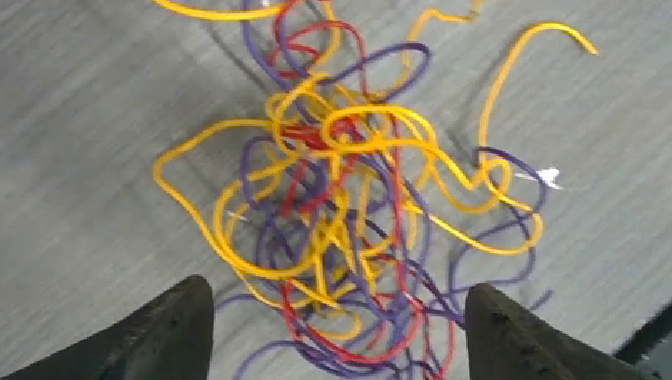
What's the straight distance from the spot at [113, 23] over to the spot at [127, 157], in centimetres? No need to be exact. 4 cm
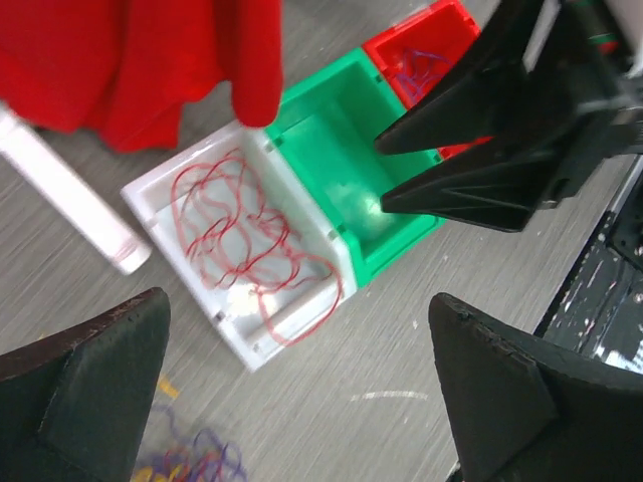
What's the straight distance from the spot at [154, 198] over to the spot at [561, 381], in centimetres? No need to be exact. 33 cm
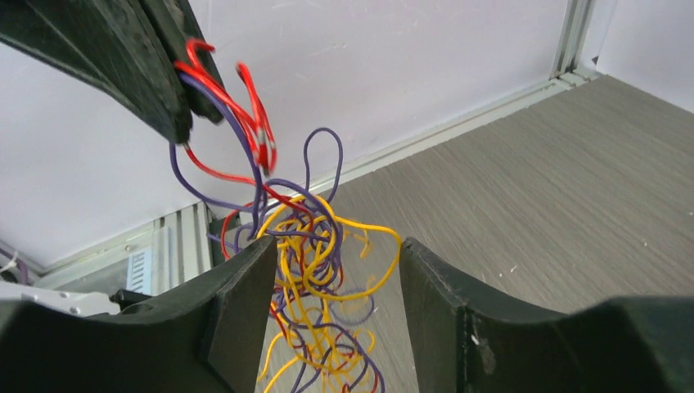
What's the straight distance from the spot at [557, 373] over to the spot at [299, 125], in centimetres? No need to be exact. 56 cm
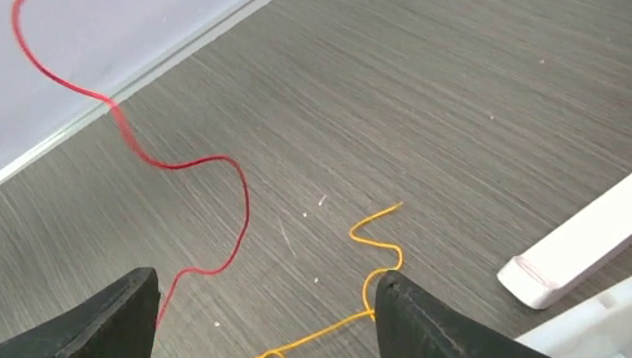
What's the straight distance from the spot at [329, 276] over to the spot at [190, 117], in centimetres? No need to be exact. 22 cm
